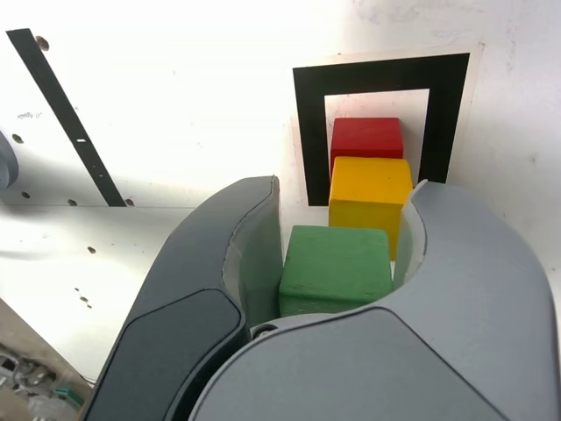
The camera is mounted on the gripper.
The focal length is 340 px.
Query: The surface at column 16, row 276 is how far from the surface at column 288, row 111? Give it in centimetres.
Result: 44.2 cm
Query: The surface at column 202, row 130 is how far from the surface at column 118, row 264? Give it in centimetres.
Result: 21.5 cm
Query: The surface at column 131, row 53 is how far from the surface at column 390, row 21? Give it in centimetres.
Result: 16.0 cm
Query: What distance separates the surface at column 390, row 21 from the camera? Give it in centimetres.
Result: 18.1 cm
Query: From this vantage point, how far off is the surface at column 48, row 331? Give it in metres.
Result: 0.540 m
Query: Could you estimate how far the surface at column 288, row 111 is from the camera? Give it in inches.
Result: 8.9 in
